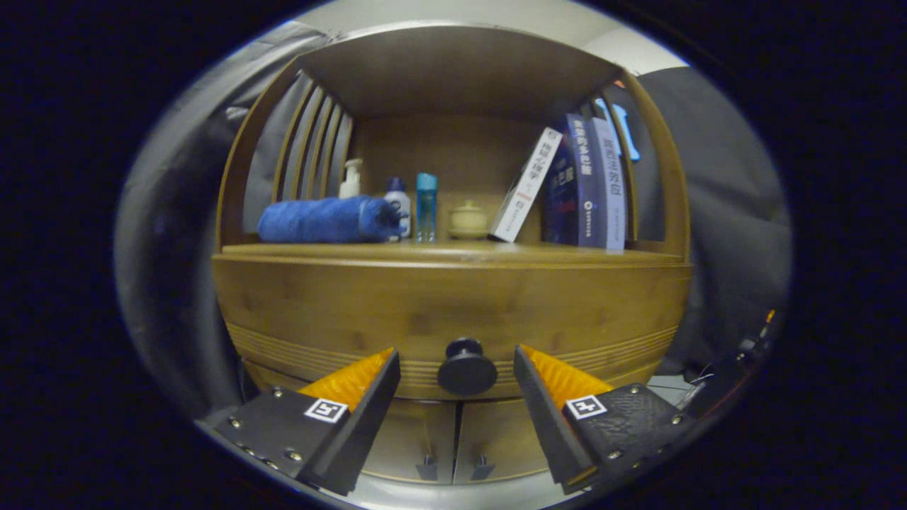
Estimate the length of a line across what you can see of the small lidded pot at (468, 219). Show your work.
Physical span ≈ 6.8 cm
Edges: (449, 219), (487, 219)
Span in pixels = 487 - 449 = 38 px
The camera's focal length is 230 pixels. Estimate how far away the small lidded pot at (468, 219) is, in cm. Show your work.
Depth = focal length × physical span / span in pixels = 230 × 6.8 / 38 = 41.2 cm
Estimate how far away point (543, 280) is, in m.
0.153
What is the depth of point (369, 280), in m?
0.147
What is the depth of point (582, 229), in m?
0.307
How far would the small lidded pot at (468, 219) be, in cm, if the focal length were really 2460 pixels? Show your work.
Depth = focal length × physical span / span in pixels = 2460 × 6.8 / 38 = 440.2 cm
